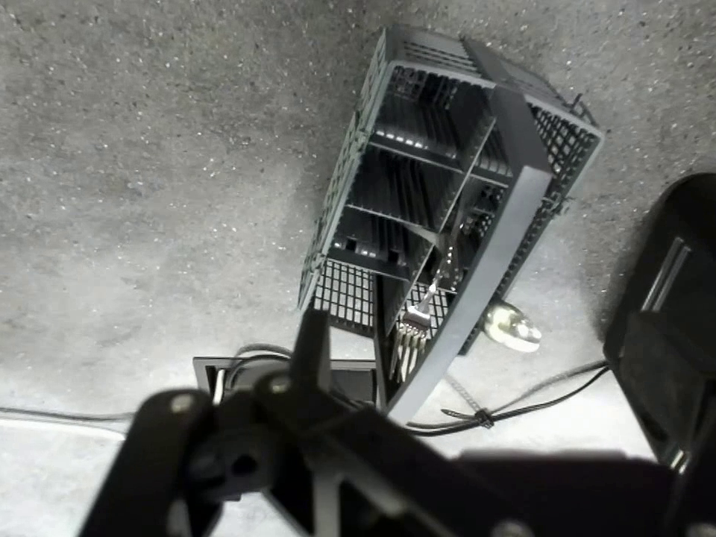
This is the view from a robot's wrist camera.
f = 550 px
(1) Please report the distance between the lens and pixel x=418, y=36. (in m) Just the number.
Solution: 0.392
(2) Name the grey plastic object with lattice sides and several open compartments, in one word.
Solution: Basket
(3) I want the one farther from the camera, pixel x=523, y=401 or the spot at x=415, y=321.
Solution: pixel x=523, y=401
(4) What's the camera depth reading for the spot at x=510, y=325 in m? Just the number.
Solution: 0.428
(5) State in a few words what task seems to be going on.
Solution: Sorting cutlery with a basket
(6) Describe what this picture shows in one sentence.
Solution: A grey cutlery basket holding some metal utensils sits on a speckled grey surface, with black cables and dark gripper parts nearby.
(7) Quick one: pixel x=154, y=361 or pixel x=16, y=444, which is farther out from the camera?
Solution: pixel x=16, y=444
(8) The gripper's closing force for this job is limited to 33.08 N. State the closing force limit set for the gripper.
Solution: The gripper's closing force is limited to 33.08 N.
